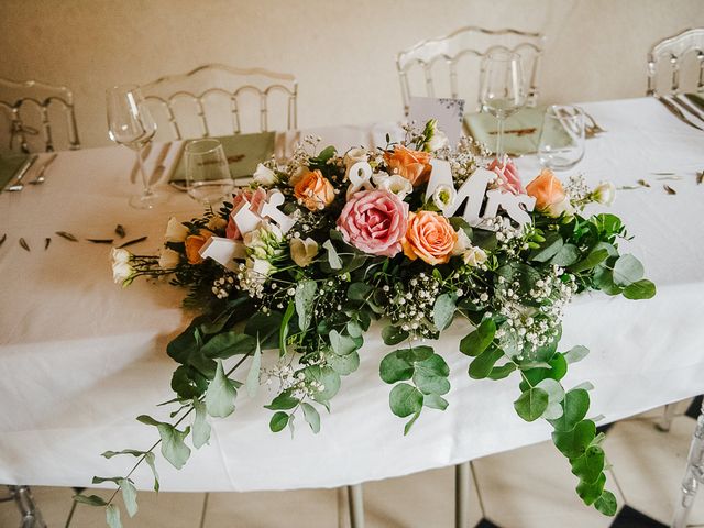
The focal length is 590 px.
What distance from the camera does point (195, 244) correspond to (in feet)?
3.33

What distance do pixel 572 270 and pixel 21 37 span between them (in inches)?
113

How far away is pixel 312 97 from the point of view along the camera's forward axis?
308cm

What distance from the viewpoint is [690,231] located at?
47.0 inches

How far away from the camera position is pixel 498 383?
3.66 ft

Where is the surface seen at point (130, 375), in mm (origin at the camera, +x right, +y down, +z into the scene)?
(-395, 199, 1057)

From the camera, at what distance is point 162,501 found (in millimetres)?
1723

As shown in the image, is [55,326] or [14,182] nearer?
[55,326]

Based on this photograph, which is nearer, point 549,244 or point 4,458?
point 549,244

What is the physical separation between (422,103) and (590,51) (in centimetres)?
215

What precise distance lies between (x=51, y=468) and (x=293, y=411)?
20.1 inches

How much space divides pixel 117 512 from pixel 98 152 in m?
1.17

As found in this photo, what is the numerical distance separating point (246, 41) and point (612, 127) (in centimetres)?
190

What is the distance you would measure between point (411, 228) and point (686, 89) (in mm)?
2924

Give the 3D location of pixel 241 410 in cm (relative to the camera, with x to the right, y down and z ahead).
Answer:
(-21, 27, 111)

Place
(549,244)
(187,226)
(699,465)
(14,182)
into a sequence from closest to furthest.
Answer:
1. (549,244)
2. (187,226)
3. (699,465)
4. (14,182)

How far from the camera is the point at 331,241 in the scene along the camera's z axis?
35.3 inches

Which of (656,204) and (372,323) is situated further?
(656,204)

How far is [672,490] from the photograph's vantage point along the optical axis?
1.65 metres

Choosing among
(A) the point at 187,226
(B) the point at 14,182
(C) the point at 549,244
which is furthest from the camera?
(B) the point at 14,182

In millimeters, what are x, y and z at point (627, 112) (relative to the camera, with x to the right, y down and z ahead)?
(811, -445, 1747)

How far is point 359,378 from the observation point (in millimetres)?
1080

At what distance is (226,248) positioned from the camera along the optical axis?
936 mm
